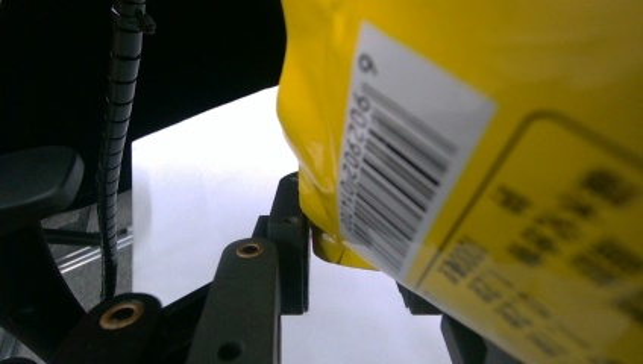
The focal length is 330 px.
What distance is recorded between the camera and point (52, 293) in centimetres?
32.7

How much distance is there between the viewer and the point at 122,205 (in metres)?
1.30

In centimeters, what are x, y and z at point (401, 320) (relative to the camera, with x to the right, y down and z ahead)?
(4.9, 8.5, 20.0)

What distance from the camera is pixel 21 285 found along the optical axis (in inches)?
11.87

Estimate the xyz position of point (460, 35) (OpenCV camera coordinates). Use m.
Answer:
(0.020, -0.020, 0.046)

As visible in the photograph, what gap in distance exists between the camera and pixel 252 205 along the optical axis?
295 millimetres

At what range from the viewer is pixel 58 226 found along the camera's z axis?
1.28 m

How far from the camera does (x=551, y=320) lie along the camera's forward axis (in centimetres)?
5.4

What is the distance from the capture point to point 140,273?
10.44 inches

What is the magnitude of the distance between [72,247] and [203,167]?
122.7cm

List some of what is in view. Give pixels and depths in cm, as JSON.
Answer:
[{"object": "bag", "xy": [470, 114], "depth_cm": 4.8}]

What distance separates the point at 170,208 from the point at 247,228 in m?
0.09

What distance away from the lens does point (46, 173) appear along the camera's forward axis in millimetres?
262

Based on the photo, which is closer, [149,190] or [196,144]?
[149,190]

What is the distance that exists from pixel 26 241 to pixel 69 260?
3.754ft

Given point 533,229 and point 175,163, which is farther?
point 175,163

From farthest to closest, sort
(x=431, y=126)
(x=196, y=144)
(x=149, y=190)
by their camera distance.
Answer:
(x=196, y=144) > (x=149, y=190) > (x=431, y=126)

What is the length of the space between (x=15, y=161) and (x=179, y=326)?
0.31 metres
